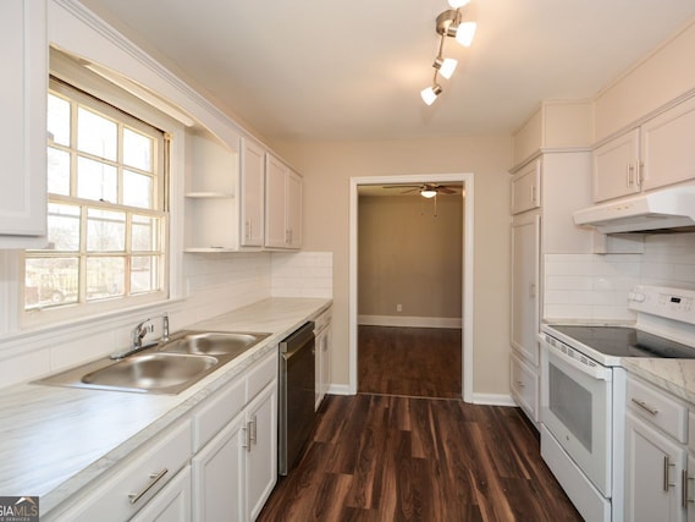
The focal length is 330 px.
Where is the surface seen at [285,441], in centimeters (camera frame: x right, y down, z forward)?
(-36, 106, 197)

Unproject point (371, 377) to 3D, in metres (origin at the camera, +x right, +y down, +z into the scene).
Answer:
(0.28, 1.32, 3.80)

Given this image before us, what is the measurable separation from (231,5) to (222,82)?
77 cm

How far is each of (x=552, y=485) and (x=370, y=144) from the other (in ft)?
9.86

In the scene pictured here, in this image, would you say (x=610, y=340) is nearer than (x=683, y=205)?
No

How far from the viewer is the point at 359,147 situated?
333 cm

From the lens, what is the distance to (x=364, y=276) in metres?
6.47

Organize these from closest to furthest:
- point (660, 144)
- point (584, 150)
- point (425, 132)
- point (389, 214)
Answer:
point (660, 144) → point (584, 150) → point (425, 132) → point (389, 214)

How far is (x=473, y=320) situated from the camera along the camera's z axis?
10.3 ft

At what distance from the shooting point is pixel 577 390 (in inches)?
71.8

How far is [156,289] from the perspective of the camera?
1.97 meters

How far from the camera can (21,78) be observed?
2.95 ft

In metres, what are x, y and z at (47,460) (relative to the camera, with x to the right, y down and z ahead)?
(-0.68, 0.45, 0.77)

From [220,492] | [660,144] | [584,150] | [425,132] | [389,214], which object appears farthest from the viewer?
[389,214]

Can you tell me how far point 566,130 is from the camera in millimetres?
2410

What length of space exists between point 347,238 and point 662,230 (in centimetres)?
235

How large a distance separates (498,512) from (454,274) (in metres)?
4.62

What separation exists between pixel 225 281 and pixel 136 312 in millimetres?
882

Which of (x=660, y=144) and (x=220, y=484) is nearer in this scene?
(x=220, y=484)

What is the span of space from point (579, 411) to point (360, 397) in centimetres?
192

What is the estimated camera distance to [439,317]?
6.25 meters

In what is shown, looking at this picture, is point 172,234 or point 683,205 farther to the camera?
point 172,234

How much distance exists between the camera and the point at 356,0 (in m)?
1.49
